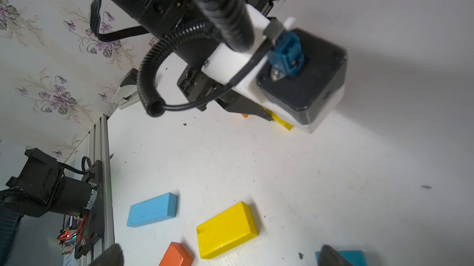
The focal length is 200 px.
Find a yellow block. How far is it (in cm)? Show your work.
Pixel: (227, 230)
Edge pixels: (198, 244), (252, 217)
Size in the image = √((252 − 198)² + (244 − 217)²) = 60 px
True size ≈ 6.2 cm
Depth = focal length × true size / size in the image = 200 × 6.2 / 60 = 20.7 cm
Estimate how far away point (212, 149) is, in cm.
26.7
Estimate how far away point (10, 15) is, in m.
0.45
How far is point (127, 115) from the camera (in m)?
0.50
